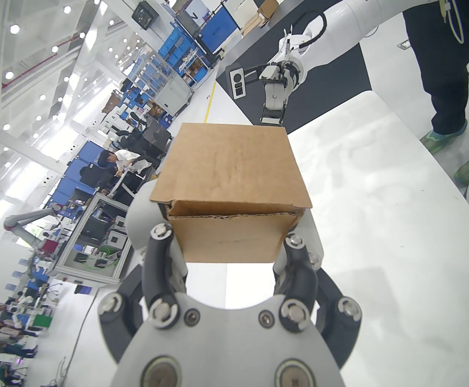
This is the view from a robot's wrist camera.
A grasp on the carton requires a jaw opening of about 8.7 cm.
From where the picture was taken, the carton is about 10.1 cm away.
